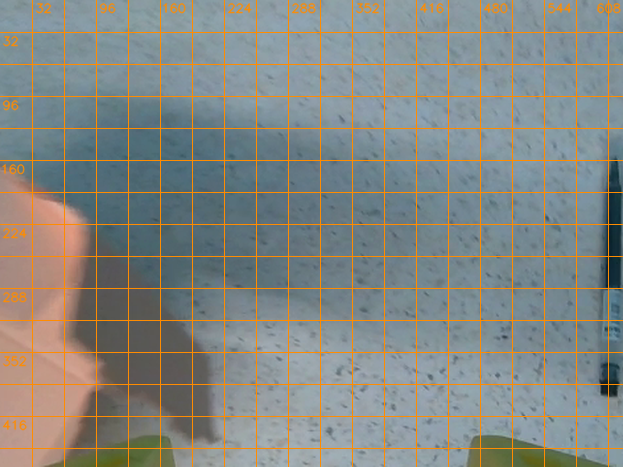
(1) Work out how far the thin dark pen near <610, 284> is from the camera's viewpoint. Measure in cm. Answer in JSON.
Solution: {"value_cm": 25.9}
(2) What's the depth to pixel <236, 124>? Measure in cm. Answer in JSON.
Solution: {"value_cm": 36.8}
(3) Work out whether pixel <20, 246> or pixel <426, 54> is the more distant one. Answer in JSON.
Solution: {"value": "pixel <426, 54>"}
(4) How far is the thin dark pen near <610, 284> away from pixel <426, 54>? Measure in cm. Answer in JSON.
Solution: {"value_cm": 19.1}
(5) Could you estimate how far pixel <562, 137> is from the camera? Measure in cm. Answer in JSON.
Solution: {"value_cm": 30.6}
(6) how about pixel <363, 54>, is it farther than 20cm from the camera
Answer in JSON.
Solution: {"value": true}
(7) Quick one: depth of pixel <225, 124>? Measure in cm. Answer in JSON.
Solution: {"value_cm": 37.1}
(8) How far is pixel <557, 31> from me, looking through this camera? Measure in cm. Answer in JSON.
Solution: {"value_cm": 34.2}
